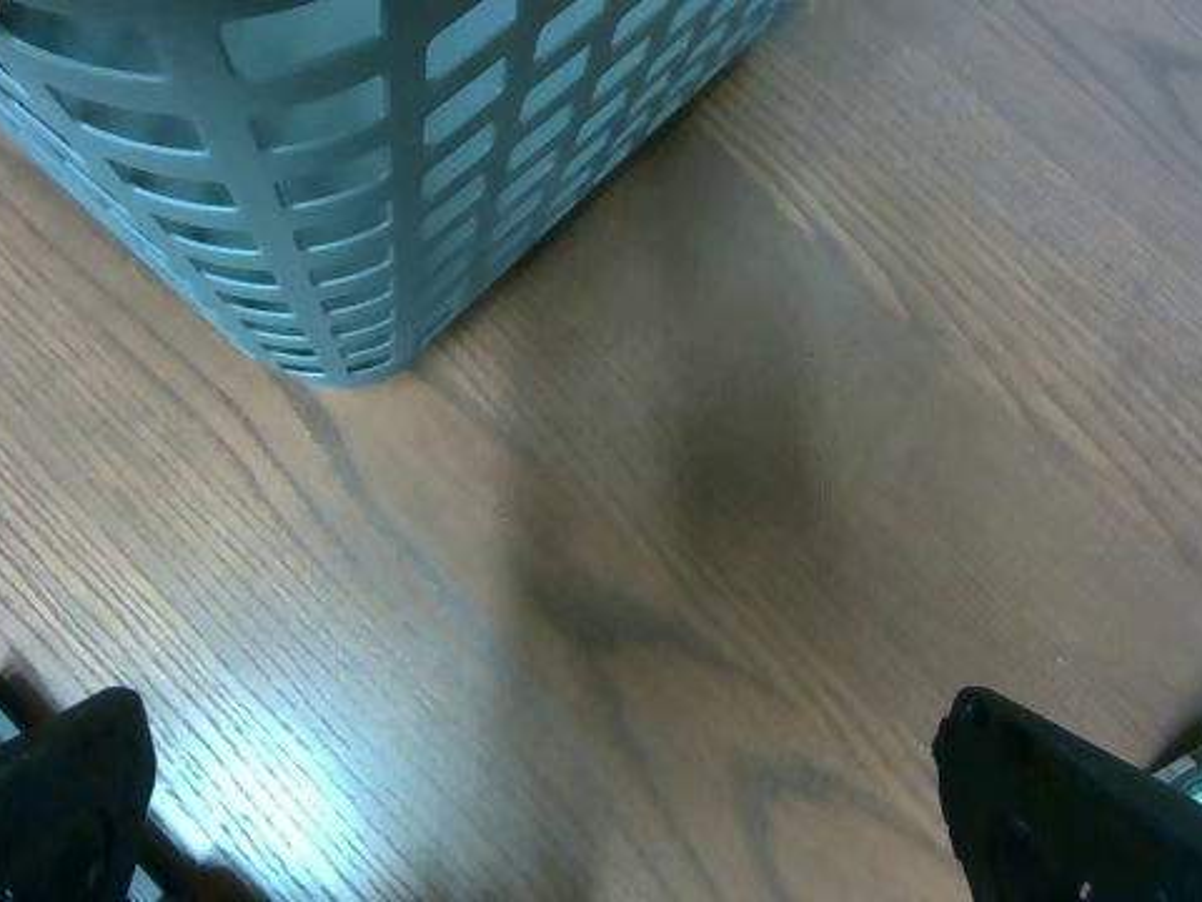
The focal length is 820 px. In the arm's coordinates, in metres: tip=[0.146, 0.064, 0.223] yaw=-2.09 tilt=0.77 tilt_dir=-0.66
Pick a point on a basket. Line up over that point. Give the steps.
Basket: pixel (329, 151)
Spot straight below the gripper: (454, 718)
Error right in the picture ≈ -0.037 m
Error up in the picture ≈ 0.113 m
Picture right, in the arm's axes = (cos(yaw), sin(yaw)) = (cos(-2.09), sin(-2.09)) = (-0.496, -0.868)
Picture up, in the arm's axes = (-sin(yaw), cos(yaw)) = (0.868, -0.496)
Move = error right × picture right + error up × picture up = -0.037 × (-0.496, -0.868) + 0.113 × (0.868, -0.496) = (0.116, -0.024) m
New position = tip + move = (0.146, 0.064) + (0.116, -0.024) = (0.262, 0.040) m
Distance to move = √(0.116² + (-0.024)²) = 0.118 m
Lined up before the move (within 0.02 m)? 0.118 ≥ 0.02, so no
